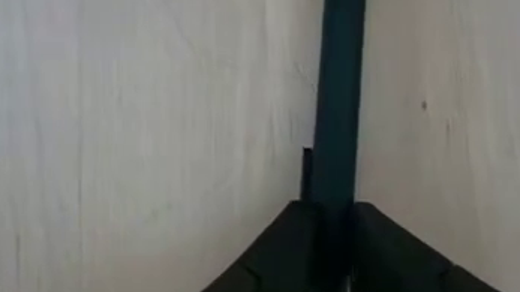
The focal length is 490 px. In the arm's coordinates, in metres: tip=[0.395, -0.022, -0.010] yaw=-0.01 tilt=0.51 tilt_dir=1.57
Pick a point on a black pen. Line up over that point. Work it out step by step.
Black pen: pixel (342, 33)
Where the gripper would land: (329, 227)
Gap right in the image ~ 0.003 m
Gap up in the image ~ 0.041 m
Image right, in the arm's axes = (cos(yaw), sin(yaw)) = (cos(-0.01), sin(-0.01)) = (1.000, -0.010)
Image up, in the arm's axes = (-sin(yaw), cos(yaw)) = (0.010, 1.000)
Move = gap right * image right + gap up * image up = 0.003 * (1.000, -0.010) + 0.041 * (0.010, 1.000) = (0.003, 0.041) m
Target = tip + move = (0.395, -0.022) + (0.003, 0.041) = (0.398, 0.019) m
Distance to move = sqrt(0.003**2 + 0.041**2) = 0.041 m
Already lined up (within 0.02 m)? 0.041 >= 0.02, so no
